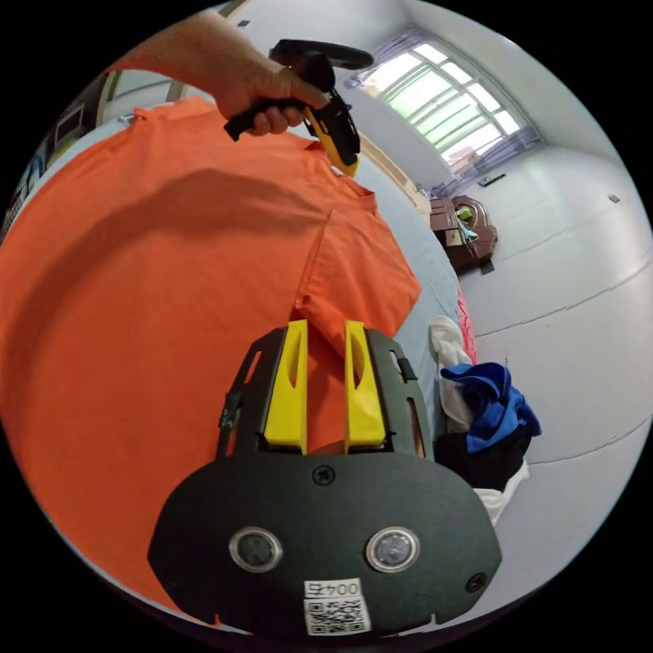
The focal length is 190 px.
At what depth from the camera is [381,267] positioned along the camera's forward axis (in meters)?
0.381

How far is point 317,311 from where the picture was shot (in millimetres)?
263

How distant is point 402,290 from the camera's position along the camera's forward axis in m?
0.397

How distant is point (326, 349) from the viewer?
0.251 m

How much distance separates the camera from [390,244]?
1.445 ft

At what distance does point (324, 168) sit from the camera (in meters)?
0.379

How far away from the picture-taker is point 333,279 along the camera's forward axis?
29.8 centimetres

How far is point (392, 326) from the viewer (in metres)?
0.340

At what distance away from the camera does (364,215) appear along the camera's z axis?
1.351 ft
